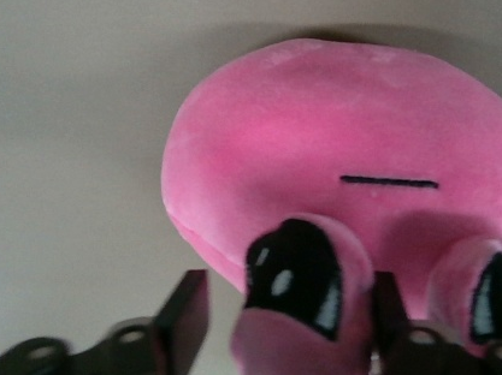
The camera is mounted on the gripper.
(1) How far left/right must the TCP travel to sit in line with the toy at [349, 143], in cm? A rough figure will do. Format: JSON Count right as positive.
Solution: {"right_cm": 2}
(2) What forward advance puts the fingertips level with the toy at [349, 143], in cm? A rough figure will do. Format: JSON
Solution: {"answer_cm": 2}
